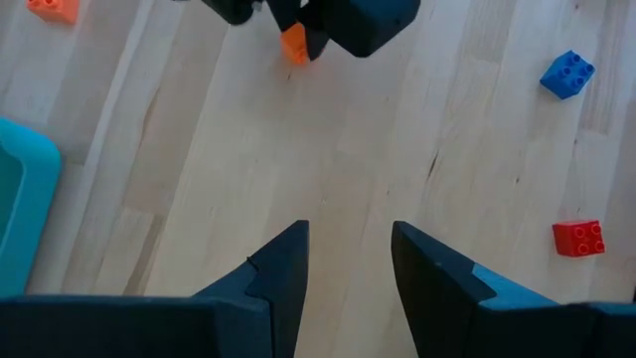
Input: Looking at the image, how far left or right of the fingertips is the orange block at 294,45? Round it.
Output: Best guess: 4 cm to the left.
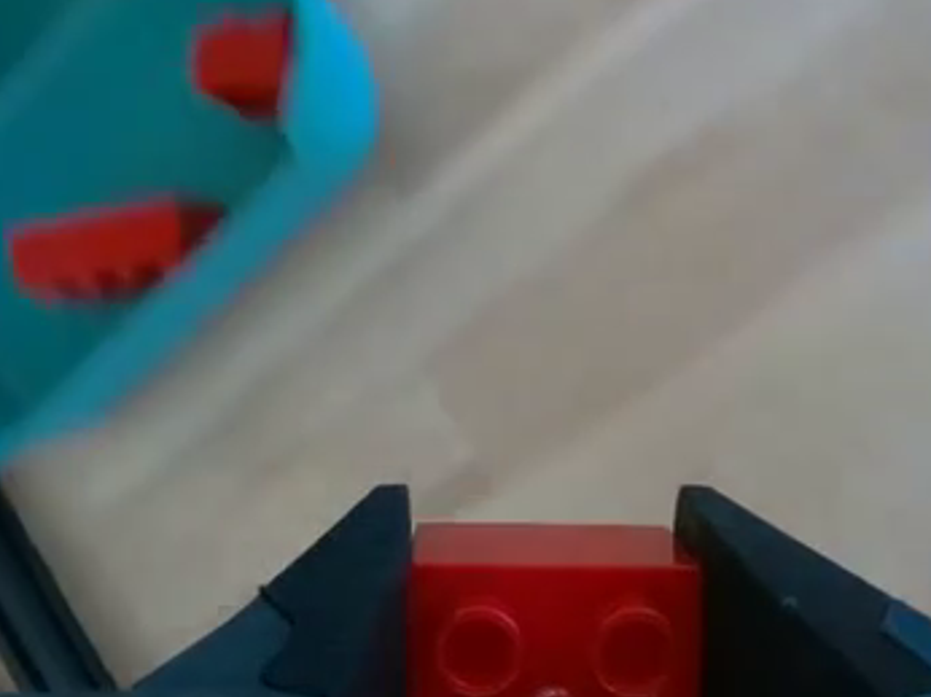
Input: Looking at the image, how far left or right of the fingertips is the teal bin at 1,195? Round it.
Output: Best guess: 19 cm to the left.
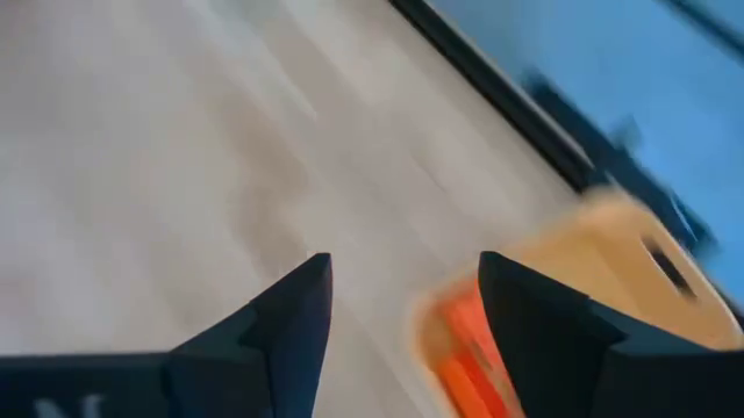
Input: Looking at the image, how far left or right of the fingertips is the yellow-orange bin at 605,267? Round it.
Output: Best guess: 20 cm to the right.
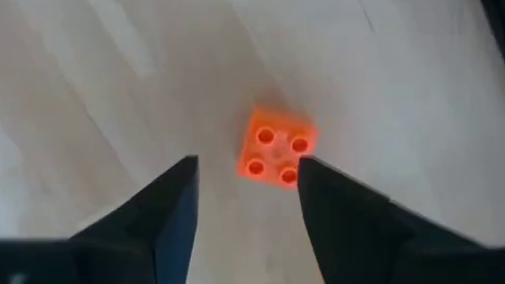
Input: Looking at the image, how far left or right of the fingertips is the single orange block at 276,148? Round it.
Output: Best guess: 2 cm to the right.
